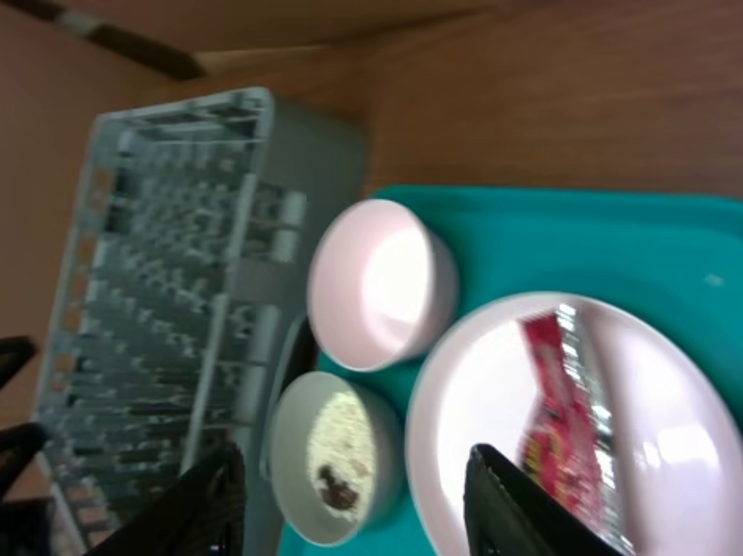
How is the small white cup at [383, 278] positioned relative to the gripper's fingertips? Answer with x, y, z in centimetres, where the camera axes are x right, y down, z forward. [2.4, -3.8, 30.7]
